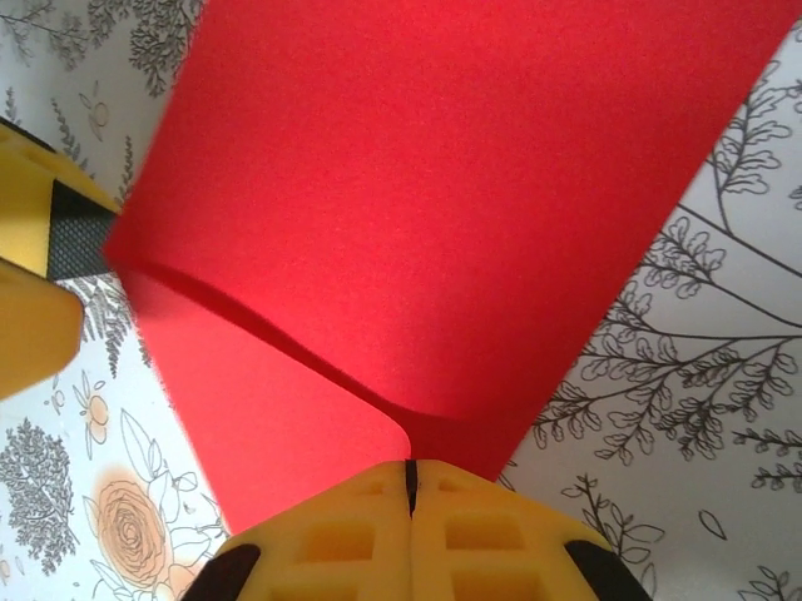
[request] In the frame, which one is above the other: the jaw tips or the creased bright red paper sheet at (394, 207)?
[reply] the creased bright red paper sheet at (394, 207)
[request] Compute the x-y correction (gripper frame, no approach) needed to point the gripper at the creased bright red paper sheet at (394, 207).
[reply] 0.3 cm to the left, 4.5 cm up
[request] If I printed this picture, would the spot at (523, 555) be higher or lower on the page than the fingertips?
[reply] lower
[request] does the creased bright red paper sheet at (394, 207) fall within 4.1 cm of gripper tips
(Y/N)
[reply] N
